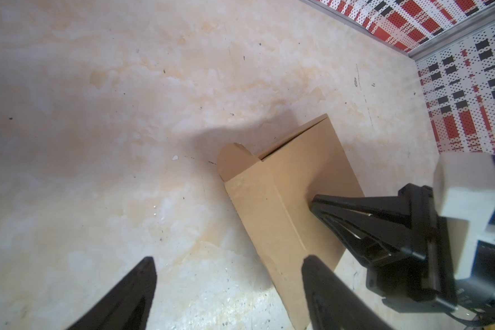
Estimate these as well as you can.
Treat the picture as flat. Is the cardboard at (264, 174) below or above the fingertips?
In the picture, the cardboard at (264, 174) is above the fingertips.
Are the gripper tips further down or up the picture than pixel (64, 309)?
In the picture, the gripper tips appear further up.
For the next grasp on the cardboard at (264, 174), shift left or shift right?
That's right.
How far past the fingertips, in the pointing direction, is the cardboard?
I'd say 3.9 inches.
